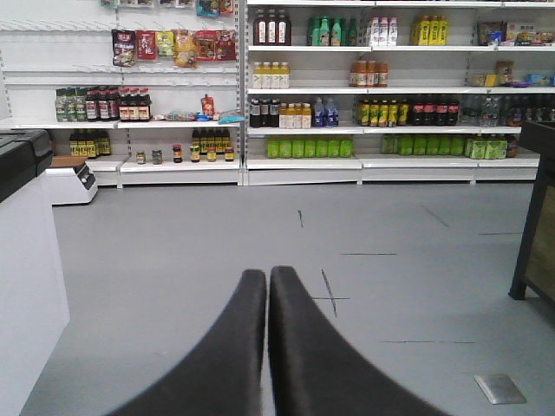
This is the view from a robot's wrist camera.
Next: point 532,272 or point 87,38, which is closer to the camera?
Point 532,272 is in front.

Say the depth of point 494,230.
It's 249 cm away.

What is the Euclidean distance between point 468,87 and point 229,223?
roughly 212 cm

